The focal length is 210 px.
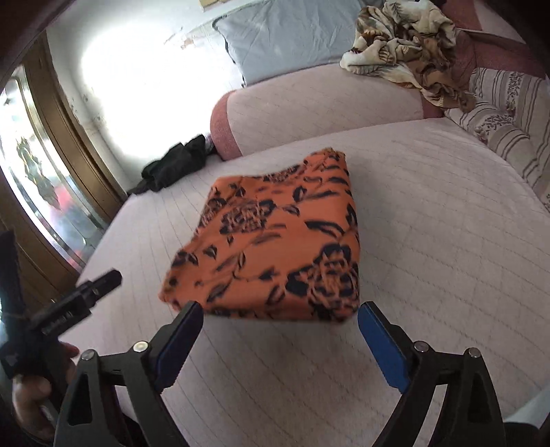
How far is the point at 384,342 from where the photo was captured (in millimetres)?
83

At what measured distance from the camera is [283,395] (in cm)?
14.9

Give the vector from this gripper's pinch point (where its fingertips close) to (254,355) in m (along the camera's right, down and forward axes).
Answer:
(-0.024, 0.073, 0.053)

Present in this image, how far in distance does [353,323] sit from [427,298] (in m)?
0.077

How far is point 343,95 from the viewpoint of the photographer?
1.459 ft

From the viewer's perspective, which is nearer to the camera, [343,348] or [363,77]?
[343,348]

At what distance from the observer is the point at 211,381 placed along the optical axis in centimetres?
17.1

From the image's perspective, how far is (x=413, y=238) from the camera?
0.676 ft

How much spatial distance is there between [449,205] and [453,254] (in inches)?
3.31

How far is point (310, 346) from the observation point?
17.4cm

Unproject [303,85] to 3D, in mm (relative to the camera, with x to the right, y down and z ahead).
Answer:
(67, -407, 440)

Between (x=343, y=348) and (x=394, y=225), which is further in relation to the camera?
(x=394, y=225)

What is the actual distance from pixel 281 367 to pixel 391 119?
63.9 centimetres

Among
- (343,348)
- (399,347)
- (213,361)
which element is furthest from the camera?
(213,361)

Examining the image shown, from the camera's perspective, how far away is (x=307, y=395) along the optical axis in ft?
0.469

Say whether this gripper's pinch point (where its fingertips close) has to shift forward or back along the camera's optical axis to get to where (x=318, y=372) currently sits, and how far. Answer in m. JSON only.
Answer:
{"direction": "forward", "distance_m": 0.025}

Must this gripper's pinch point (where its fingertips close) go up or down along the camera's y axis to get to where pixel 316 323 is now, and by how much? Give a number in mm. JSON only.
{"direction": "down", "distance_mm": 40}

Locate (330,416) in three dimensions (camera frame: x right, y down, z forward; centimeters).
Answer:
(4.2, 14.3, 12.4)

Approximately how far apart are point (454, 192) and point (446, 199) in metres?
0.029

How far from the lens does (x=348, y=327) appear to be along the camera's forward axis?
0.173 meters

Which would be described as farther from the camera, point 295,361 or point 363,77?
point 363,77

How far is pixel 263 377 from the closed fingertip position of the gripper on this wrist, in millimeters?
96

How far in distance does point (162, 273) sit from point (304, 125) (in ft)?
1.630

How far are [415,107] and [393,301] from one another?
0.591 meters

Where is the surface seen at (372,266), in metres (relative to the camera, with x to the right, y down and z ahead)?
(0.097, 0.026, 0.201)

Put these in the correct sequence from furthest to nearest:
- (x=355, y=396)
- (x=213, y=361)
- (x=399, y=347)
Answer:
(x=213, y=361)
(x=355, y=396)
(x=399, y=347)

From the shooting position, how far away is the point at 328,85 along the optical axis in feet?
1.413
